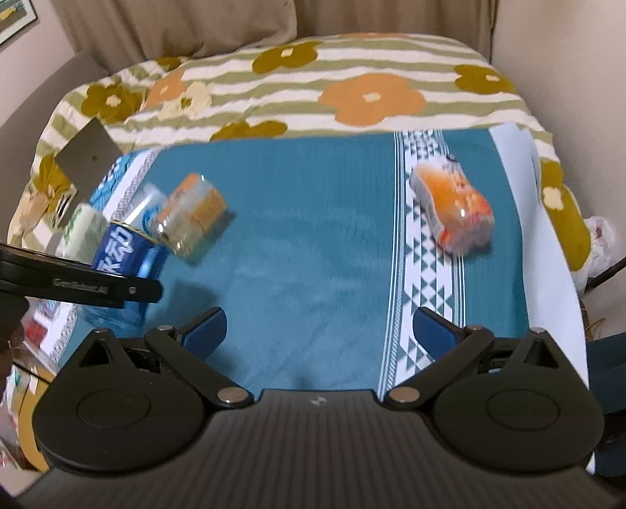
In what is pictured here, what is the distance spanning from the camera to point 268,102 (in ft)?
2.661

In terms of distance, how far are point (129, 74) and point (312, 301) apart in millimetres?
1608

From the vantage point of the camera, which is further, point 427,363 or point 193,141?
point 193,141

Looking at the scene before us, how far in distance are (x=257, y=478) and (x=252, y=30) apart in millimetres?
1537

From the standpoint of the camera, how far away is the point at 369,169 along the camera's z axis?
342 mm

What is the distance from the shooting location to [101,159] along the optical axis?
73.8 cm

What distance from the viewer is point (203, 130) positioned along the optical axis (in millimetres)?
815

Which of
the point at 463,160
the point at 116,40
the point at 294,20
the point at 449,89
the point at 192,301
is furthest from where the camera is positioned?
the point at 116,40

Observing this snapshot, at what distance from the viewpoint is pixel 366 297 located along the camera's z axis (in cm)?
25.8

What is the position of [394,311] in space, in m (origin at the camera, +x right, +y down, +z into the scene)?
(0.068, 0.063, 0.246)

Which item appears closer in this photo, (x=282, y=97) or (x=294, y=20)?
(x=282, y=97)

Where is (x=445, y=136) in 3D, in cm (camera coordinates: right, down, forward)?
(18.0, -14.7, 36.3)

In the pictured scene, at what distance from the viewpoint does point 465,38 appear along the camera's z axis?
1.022 m

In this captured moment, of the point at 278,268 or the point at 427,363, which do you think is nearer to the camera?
the point at 427,363

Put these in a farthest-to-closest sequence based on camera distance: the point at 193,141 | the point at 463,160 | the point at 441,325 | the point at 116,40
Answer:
the point at 116,40 > the point at 193,141 > the point at 463,160 > the point at 441,325

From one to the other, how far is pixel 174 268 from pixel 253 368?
0.155 metres

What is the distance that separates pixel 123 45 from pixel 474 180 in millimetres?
1842

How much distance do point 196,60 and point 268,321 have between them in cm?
136.8

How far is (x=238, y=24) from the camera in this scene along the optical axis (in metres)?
1.090

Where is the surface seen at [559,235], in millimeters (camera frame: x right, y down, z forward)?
(414, -9, 371)

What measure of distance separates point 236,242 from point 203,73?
108.6 centimetres

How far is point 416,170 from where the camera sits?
269 mm

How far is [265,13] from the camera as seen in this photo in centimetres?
102.0
